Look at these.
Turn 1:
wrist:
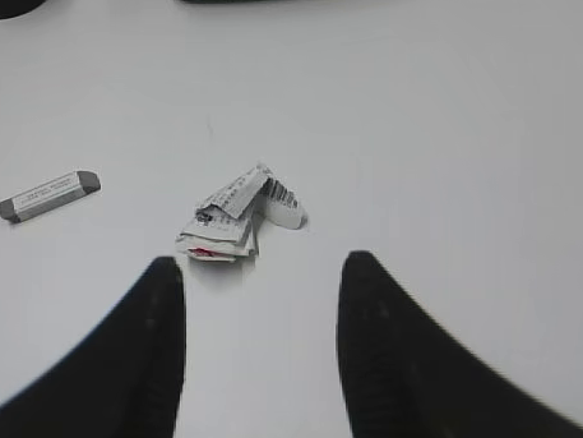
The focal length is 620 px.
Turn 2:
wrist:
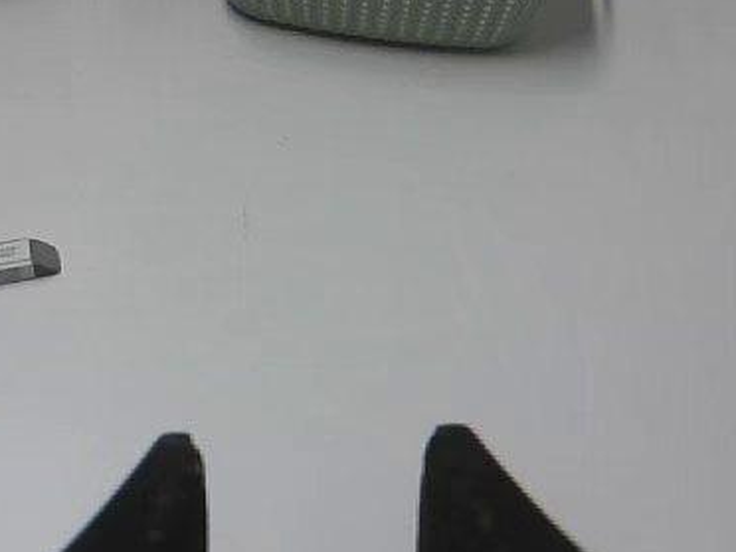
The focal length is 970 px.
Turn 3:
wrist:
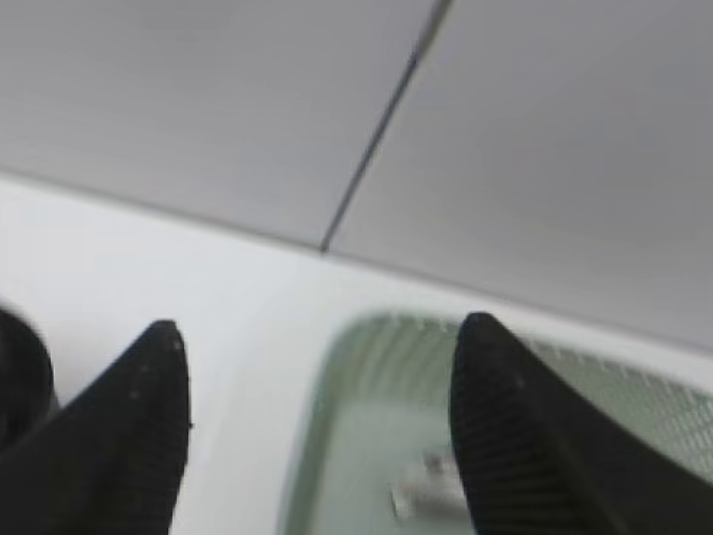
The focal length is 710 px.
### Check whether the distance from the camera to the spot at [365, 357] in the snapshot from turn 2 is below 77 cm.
yes

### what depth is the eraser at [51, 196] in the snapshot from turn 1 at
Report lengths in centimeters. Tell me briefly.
About 38.5 cm from the camera.

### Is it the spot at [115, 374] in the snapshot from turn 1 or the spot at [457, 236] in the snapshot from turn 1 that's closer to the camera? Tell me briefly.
The spot at [115, 374] in the snapshot from turn 1, by the look of it.

